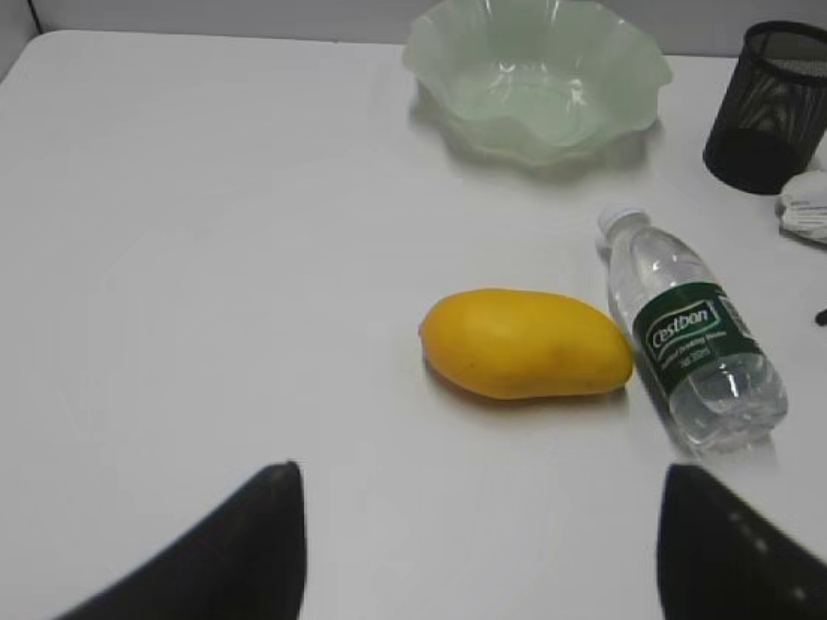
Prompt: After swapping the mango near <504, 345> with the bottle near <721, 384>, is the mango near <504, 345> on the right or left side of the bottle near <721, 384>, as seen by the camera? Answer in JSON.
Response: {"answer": "right"}

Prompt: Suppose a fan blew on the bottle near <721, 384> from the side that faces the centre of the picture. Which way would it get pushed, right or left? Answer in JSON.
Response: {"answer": "right"}

